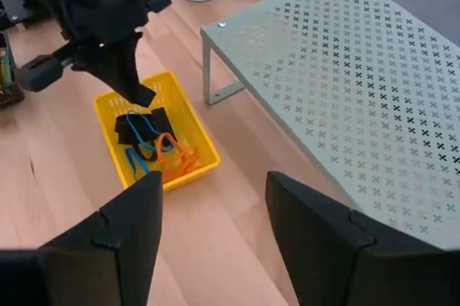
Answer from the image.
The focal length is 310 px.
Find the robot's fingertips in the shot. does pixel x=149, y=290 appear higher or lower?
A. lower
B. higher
A

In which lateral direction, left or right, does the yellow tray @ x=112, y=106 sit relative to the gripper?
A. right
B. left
B

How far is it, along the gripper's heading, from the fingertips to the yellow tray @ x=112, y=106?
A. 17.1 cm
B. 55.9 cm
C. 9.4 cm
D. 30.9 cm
D

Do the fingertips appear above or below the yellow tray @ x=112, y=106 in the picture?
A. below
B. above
A

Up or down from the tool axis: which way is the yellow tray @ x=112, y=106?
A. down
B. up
A

